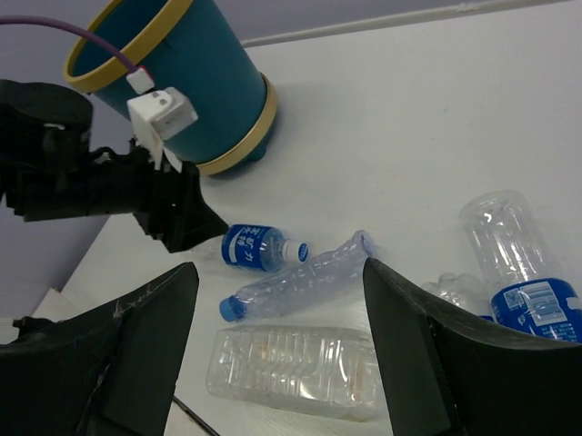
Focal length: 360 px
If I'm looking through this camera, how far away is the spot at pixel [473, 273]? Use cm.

Around 37.1 centimeters.

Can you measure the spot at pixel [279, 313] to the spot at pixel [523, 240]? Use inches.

Around 11.1 inches.

